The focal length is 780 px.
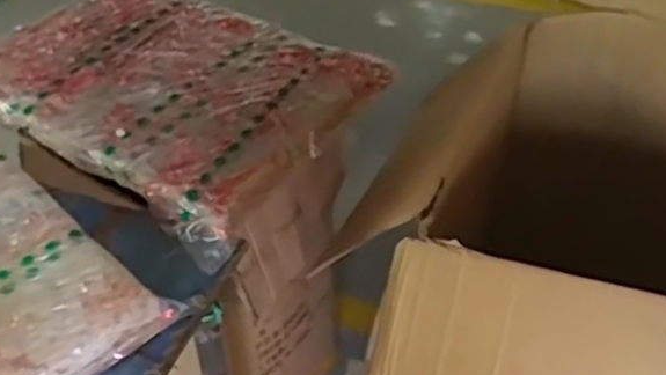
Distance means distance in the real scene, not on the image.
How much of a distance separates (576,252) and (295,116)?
2.349 ft

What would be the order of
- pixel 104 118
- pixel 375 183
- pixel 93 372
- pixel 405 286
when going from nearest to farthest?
pixel 93 372
pixel 405 286
pixel 104 118
pixel 375 183

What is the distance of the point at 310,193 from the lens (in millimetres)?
1220

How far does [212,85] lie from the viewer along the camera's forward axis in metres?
1.059

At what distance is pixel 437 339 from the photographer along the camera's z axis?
0.886m

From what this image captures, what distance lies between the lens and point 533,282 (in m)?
0.880

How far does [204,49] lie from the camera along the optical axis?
1.131 meters

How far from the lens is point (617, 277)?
4.752 ft

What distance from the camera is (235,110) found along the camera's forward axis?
3.324 feet

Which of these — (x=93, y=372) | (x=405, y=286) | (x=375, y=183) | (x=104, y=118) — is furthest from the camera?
(x=375, y=183)

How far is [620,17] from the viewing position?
1.341 m

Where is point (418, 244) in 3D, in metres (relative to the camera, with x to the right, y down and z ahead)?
(0.098, 0.067, 0.902)

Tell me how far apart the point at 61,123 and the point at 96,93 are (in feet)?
0.237

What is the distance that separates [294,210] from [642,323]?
1.666ft

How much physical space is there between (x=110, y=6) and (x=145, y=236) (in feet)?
1.534

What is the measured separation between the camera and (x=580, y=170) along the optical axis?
143.3 cm

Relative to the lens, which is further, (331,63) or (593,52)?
(593,52)

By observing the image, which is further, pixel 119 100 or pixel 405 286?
pixel 119 100

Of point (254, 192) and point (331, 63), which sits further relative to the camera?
point (331, 63)

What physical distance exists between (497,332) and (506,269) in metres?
0.073

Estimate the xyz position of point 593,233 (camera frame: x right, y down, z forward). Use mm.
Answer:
(474, 86, 1437)

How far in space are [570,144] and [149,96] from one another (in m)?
0.775

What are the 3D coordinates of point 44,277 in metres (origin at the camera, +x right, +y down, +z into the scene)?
(-0.309, 0.096, 0.820)
